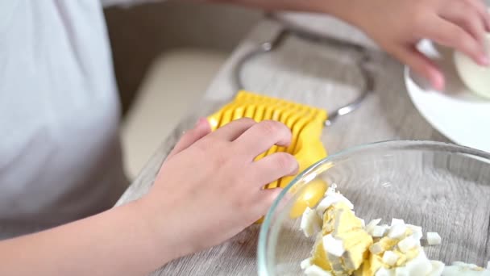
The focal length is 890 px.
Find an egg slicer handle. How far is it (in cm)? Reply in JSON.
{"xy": [321, 39], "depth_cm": 78.9}
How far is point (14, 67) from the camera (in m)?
0.698
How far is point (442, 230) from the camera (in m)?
0.595
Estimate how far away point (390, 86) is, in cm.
73.2
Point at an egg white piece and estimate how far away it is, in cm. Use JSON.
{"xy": [332, 202], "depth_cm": 57.3}
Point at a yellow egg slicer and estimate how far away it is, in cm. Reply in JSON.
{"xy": [293, 119], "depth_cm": 65.1}
